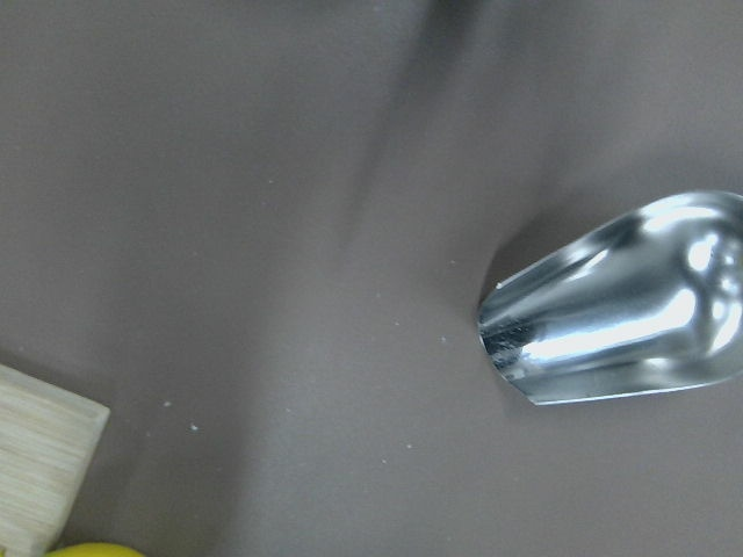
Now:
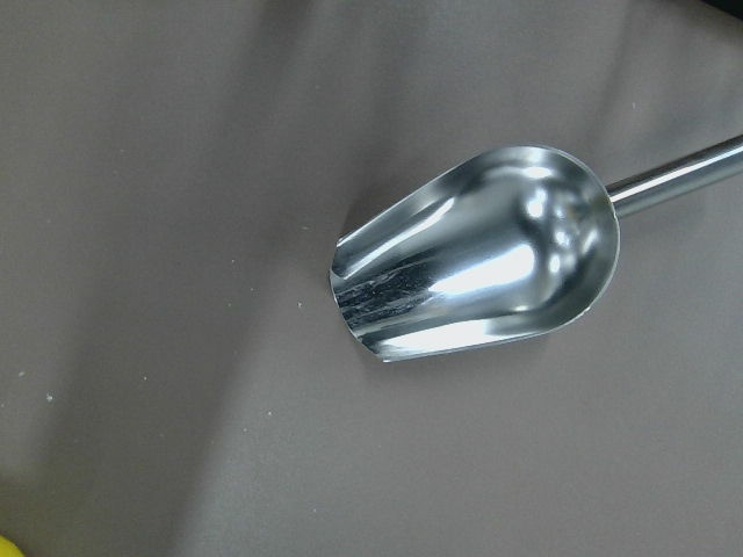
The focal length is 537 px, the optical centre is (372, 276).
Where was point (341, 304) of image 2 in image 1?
[489, 345]
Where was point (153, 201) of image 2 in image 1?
[302, 234]
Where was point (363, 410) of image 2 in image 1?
[501, 445]
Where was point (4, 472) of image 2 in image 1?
[151, 496]
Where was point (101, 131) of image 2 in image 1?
[251, 161]
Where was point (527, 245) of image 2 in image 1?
[687, 294]
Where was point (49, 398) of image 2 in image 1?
[194, 428]
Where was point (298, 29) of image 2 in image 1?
[456, 56]
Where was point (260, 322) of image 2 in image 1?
[404, 357]
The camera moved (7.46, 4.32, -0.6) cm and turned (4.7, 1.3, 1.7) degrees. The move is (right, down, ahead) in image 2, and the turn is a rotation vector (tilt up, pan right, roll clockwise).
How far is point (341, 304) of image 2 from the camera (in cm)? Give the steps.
Same point in image 1: (489, 345)
Lens distortion: small
Without the rotation = (489, 345) rotated by (-4.7, -1.3, -1.7) degrees = (480, 387)
Parallax in x = 480 − 341 = 139 px
Pixels from centre = 480 − 372 = 108 px
Depth = (focal length × move right − pixels from centre × move ahead) / parallax = (537 × 7.46 − 108 × (-0.6)) / 139 = (4006.02 − (-64.8)) / 139 = 4070.82 / 139 = 29.3 cm
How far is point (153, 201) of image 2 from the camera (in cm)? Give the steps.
Same point in image 1: (302, 234)
Lens distortion: small
Without the rotation = (302, 234) rotated by (-4.7, -1.3, -1.7) degrees = (289, 280)
Parallax in x = 289 − 153 = 136 px
Pixels from centre = 289 − 372 = -83 px
Depth = (focal length × move right − pixels from centre × move ahead) / parallax = (537 × 7.46 − (-83) × (-0.6)) / 136 = (4006.02 − 49.8) / 136 = 3956.22 / 136 = 29.1 cm
